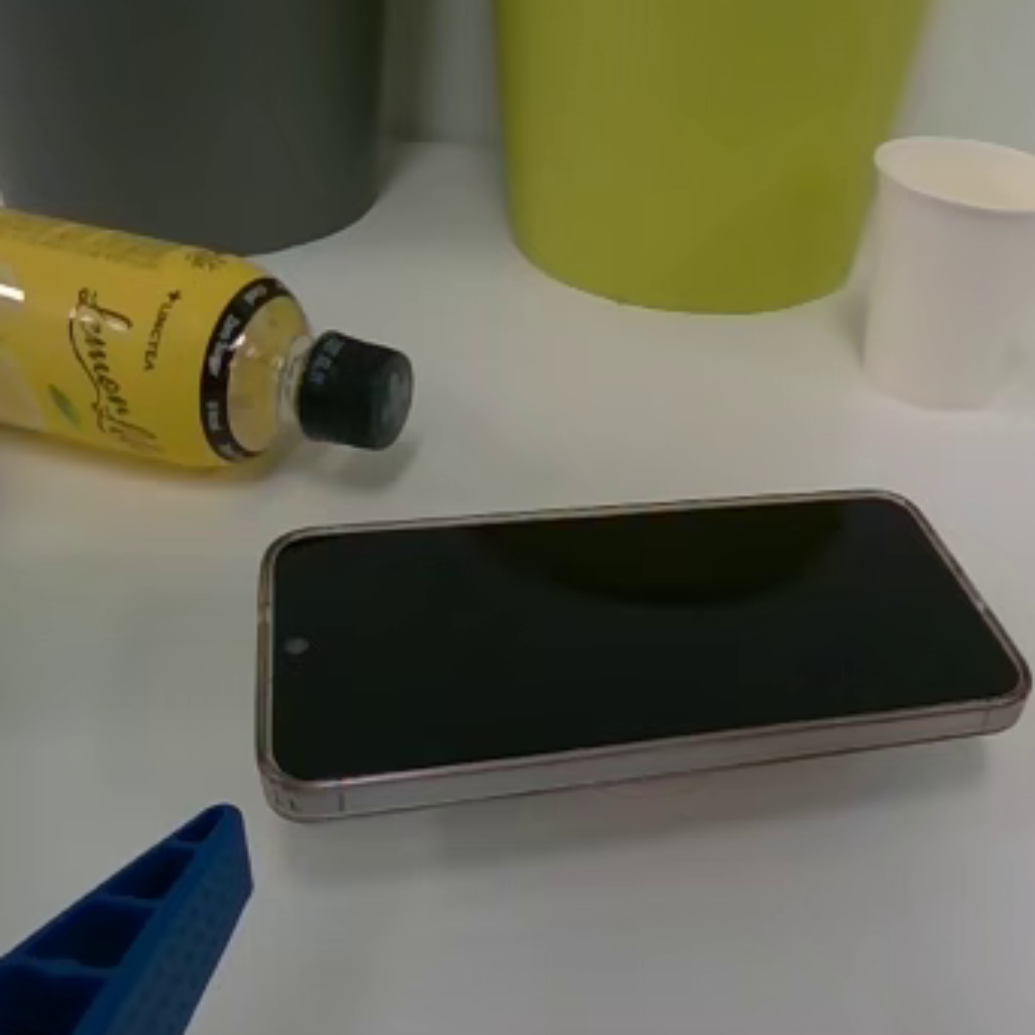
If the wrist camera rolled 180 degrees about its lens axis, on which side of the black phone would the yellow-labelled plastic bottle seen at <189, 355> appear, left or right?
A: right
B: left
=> A
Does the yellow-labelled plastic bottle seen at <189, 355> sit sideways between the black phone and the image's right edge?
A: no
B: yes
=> A
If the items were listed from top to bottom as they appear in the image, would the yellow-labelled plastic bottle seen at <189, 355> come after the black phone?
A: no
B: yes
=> A
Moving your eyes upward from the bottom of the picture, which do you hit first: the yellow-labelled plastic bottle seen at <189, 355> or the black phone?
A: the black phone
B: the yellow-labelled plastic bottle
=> A
